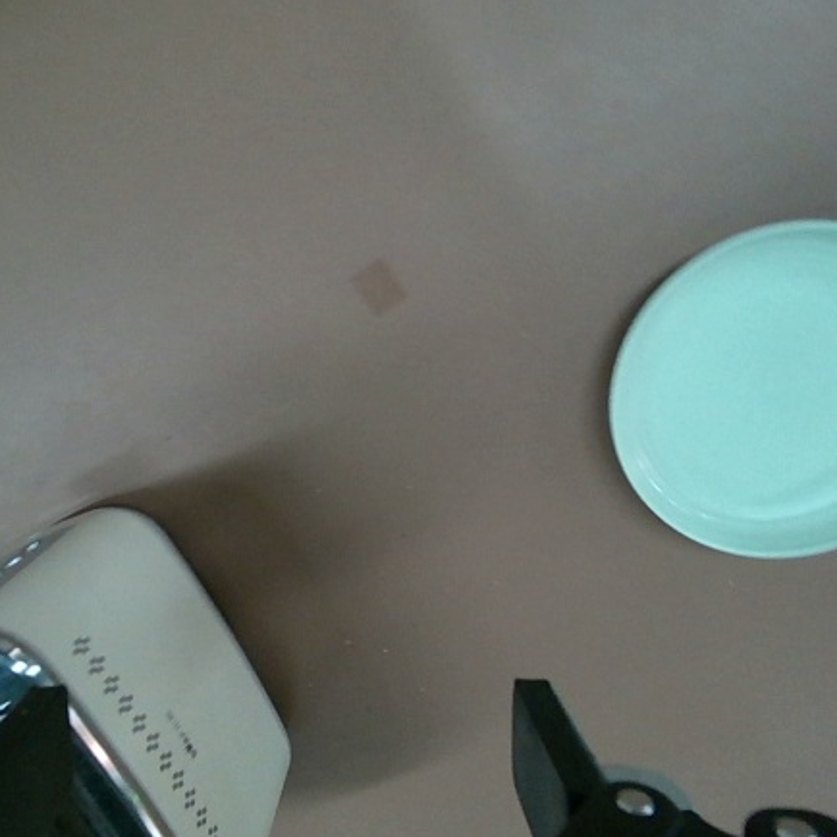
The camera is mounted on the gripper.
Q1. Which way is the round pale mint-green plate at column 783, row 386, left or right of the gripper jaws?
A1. right

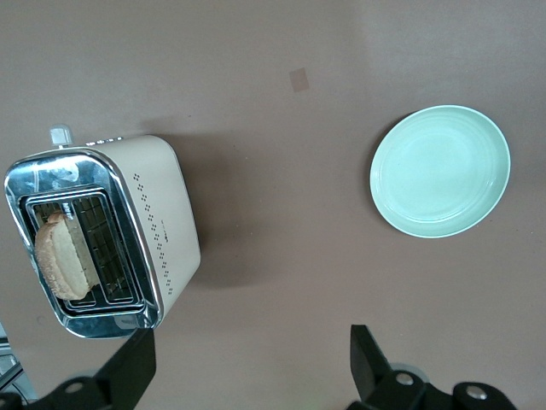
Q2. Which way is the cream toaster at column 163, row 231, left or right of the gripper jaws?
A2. left

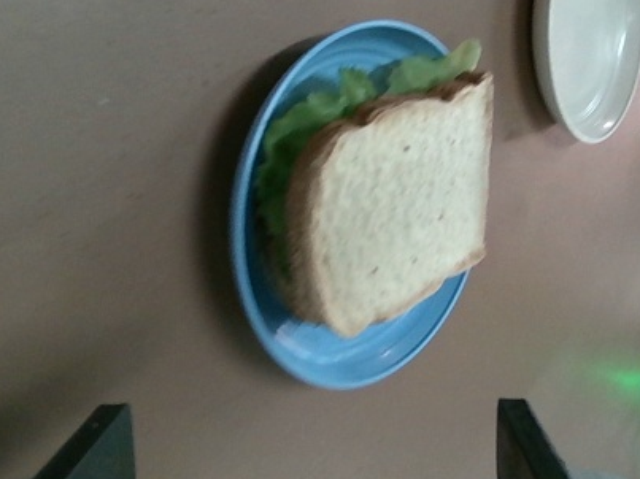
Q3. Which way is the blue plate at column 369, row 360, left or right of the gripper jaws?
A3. right

